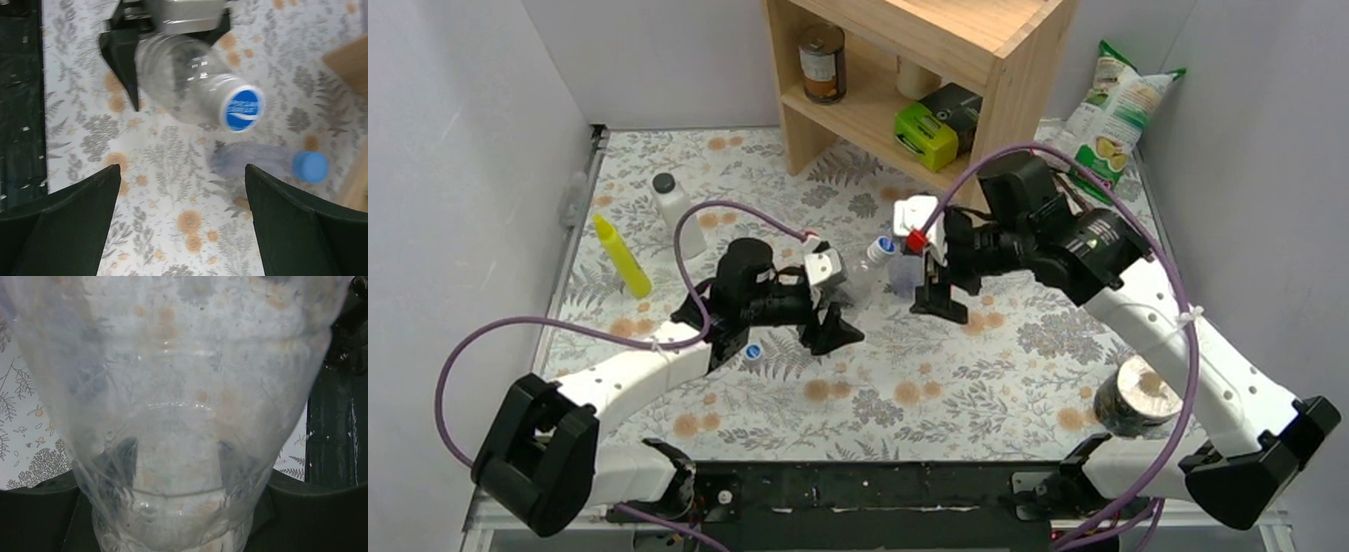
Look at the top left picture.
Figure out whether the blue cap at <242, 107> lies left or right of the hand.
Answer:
right
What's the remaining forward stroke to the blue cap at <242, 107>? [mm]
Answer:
14
